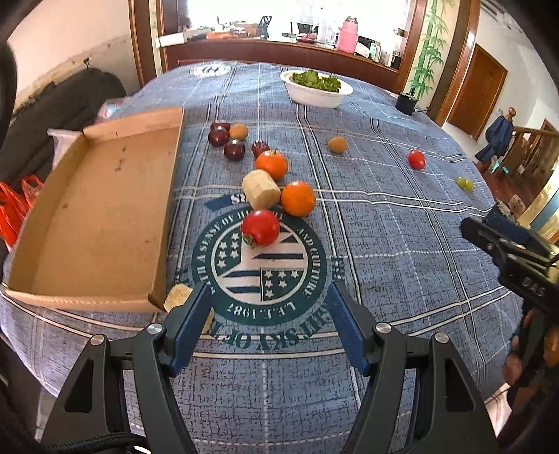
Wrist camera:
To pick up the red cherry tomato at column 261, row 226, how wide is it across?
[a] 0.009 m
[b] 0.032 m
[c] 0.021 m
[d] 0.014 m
[b]

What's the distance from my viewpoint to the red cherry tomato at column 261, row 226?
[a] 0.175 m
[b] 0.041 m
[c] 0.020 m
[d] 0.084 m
[a]

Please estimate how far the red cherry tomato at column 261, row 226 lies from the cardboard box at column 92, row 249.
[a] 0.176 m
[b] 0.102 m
[a]

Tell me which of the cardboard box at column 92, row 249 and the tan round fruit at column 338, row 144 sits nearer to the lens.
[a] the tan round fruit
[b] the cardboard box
[b]

